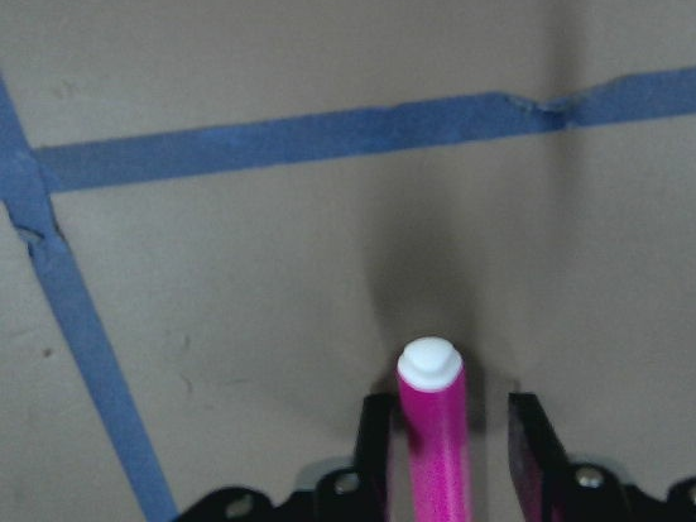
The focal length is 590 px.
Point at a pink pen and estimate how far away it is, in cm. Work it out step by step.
Pixel: (431, 373)
Endpoints: (409, 432), (467, 428)
Size in pixels = √((467 − 409)² + (432 − 428)²) = 58 px
Real size ≈ 1.4 cm
Distance from the camera = focal length × real size / size in pixels = 590 × 1.4 / 58 = 14.2 cm
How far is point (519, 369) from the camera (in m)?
0.15
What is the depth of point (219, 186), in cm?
12.6
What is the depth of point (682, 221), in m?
0.13
